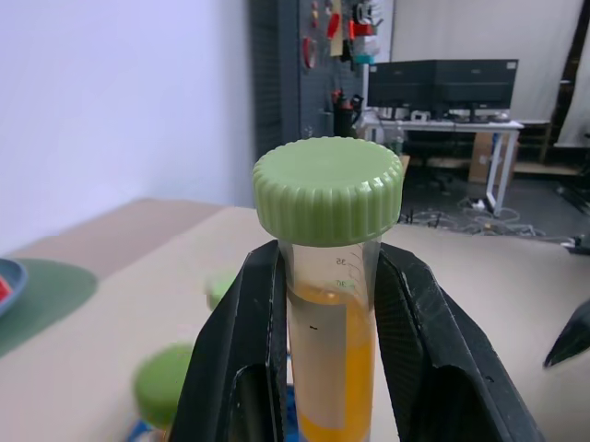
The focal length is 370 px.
**Question:** farther from camera: pixel <414, 275> than pixel <88, 275>?
**Answer:** nope

**Question:** Tell me how far into the scene pixel <289, 308> sits, measured from the camera. Use millimeters. Tell me briefly.
**Answer:** Depth: 94 mm.

**Question:** I want to know how far pixel <241, 286> is from the camera. Use millimeters. Tell me briefly.
**Answer:** I'd estimate 75 mm.

**Question:** How far into the scene is pixel <262, 264>, counting from the camera, in millimeters? Tell me briefly.
**Answer:** Maybe 81 mm.

**Question:** What depth does the camera see pixel <347, 242> at, in millimeters? Tell me briefly.
**Answer:** Depth: 72 mm.

**Question:** If you measured straight from pixel <414, 275> to pixel <289, 308> with a ruler, what would you get, in millimeters? Tell me briefly.
**Answer:** About 34 mm apart.

**Question:** Camera distance of pixel <156, 362>, in millimeters? Tell me briefly.
**Answer:** It's roughly 149 mm from the lens.

